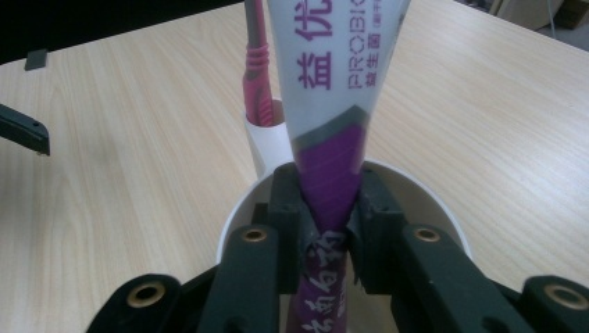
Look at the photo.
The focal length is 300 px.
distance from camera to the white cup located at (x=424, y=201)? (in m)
It's roughly 0.090 m from the lens.
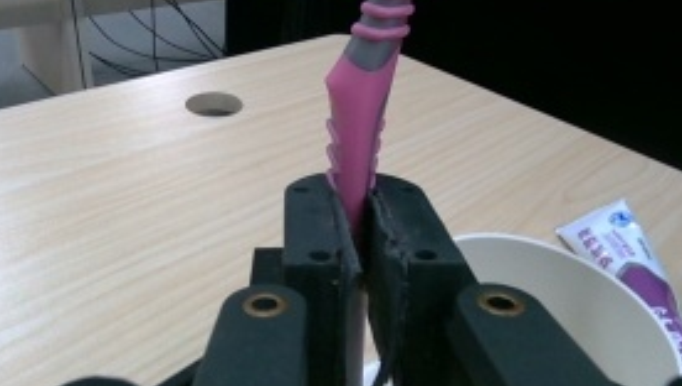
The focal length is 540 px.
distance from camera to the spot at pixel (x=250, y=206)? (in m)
It's roughly 0.347 m from the lens.
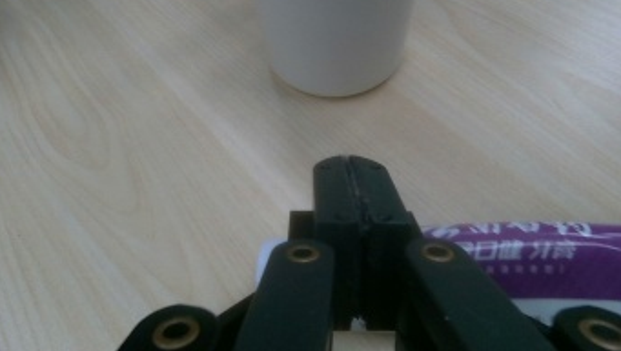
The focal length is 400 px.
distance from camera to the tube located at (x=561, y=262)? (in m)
It's roughly 0.118 m from the lens.
